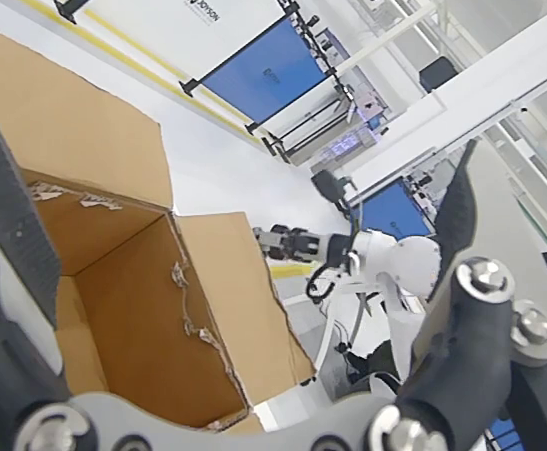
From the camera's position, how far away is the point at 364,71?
7.52 meters

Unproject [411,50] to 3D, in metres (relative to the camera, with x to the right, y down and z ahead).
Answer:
(2.243, -2.793, 7.497)

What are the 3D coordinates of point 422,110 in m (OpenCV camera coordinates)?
(2.078, -1.593, 6.650)

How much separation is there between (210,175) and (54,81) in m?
2.96

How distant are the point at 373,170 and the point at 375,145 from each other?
14.12 inches

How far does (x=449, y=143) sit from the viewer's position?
21.637 feet

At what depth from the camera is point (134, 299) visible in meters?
0.59

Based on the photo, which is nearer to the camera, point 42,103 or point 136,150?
point 42,103

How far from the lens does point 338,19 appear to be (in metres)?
7.29

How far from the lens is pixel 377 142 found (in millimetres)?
6884

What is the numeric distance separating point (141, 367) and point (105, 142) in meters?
0.26

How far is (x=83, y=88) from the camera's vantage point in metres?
0.47

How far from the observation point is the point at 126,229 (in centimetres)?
57.3

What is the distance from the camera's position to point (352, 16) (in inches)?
287.94

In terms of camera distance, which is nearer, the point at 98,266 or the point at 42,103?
the point at 42,103

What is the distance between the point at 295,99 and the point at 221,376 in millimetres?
4525

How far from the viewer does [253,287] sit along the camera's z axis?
0.63m

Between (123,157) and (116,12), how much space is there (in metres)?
2.62

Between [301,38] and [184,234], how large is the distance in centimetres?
363.9

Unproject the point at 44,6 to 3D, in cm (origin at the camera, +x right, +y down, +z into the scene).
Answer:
(-122.8, -115.6, 229.2)
